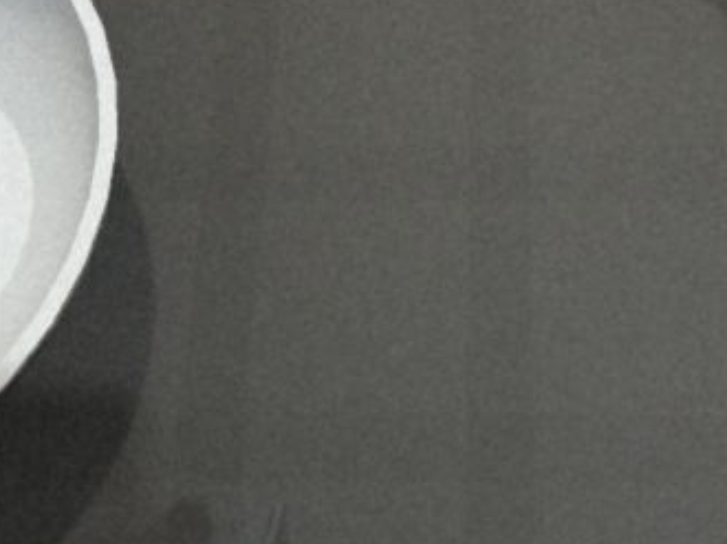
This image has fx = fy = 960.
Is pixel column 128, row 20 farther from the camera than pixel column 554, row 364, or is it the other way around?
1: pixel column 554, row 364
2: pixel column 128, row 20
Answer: 2
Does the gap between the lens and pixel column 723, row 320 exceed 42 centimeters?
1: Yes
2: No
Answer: 2
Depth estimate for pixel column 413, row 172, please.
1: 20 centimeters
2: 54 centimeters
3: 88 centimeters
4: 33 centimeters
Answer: 1
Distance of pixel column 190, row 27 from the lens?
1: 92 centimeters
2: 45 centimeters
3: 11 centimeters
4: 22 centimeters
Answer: 4
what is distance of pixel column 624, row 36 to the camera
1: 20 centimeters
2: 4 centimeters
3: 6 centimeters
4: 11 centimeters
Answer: 1
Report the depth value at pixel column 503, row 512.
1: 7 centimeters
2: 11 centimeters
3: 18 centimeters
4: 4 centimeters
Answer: 3
